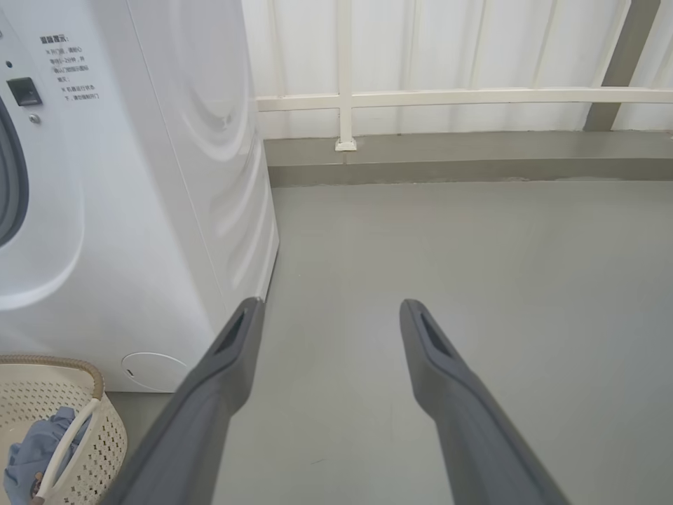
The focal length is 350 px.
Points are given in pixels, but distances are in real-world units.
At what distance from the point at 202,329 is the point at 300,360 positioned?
21.0 centimetres

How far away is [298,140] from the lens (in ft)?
3.865

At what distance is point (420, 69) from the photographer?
3.383ft

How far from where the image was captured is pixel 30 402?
470mm

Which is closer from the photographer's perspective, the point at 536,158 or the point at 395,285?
the point at 395,285

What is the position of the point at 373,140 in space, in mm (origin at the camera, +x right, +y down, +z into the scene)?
(128, -380, 1171)

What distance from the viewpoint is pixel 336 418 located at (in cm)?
48.8

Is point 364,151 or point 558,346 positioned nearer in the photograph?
point 558,346

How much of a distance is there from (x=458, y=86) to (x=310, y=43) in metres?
0.465

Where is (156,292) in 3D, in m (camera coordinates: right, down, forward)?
(-0.199, 0.045, 0.372)

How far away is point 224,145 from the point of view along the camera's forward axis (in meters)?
0.462

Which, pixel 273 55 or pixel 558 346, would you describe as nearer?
pixel 558 346

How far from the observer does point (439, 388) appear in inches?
3.04

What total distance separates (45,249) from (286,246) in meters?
0.522

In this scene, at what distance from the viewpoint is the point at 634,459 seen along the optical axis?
42.6cm

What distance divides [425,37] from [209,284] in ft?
3.160

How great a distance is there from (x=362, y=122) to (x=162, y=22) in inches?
36.43

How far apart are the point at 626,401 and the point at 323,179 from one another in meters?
0.857

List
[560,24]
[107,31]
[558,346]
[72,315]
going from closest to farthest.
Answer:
1. [107,31]
2. [72,315]
3. [558,346]
4. [560,24]

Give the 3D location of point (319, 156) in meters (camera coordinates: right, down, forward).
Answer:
(-0.051, -0.304, 1.083)

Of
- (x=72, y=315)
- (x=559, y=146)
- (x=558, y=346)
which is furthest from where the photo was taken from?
(x=559, y=146)

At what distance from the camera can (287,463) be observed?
0.442 m

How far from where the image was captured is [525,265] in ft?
2.430
